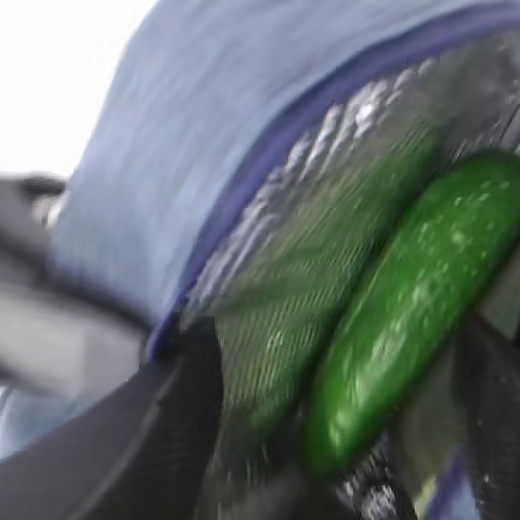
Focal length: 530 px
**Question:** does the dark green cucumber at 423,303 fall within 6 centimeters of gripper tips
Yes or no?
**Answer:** Yes

